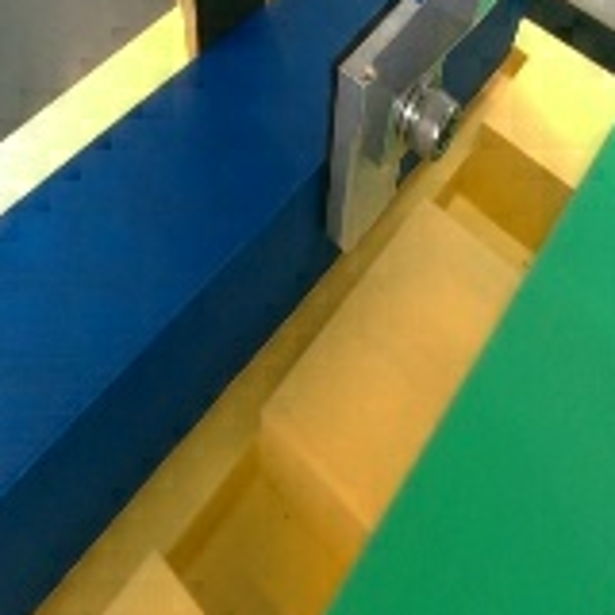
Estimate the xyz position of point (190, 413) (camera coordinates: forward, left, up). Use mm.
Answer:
(138, 27, -18)

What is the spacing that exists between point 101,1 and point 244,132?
0.186 meters

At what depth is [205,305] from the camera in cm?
12.0

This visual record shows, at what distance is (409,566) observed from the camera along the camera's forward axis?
101 millimetres

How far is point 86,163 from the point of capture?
0.126 m

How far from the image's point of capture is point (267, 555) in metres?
0.148

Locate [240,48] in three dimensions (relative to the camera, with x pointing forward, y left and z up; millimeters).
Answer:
(148, 17, 49)

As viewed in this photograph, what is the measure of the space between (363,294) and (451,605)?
0.228ft

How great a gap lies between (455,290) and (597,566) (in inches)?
2.63

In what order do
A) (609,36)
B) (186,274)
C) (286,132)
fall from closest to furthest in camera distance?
(186,274) → (286,132) → (609,36)

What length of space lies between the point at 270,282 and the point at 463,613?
67 millimetres

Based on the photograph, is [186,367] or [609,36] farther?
[609,36]

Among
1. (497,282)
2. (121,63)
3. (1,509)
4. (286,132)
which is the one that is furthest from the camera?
(121,63)

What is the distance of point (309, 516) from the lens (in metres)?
0.148

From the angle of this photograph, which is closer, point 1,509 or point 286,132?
point 1,509

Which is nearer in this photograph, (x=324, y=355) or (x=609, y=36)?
(x=324, y=355)

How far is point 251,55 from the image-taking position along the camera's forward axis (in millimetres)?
148

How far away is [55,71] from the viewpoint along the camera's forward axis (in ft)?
0.838

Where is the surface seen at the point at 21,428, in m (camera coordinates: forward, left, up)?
(0.098, 0.048, -0.015)

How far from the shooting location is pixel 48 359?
104 mm

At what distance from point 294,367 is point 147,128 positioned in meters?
0.054

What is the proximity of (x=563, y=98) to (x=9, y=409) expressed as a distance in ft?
0.584

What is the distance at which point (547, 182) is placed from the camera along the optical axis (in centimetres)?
18.5
